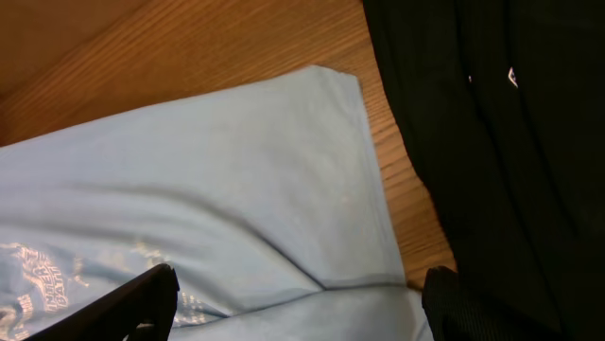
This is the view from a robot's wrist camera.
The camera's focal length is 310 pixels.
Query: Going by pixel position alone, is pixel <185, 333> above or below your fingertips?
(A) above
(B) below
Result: (B) below
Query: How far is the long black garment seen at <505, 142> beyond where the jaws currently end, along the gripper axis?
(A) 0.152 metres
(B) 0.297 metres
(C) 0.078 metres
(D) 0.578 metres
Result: (A) 0.152 metres
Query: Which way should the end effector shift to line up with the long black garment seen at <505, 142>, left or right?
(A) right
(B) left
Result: (A) right
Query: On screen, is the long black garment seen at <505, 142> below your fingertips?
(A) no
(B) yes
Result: (A) no
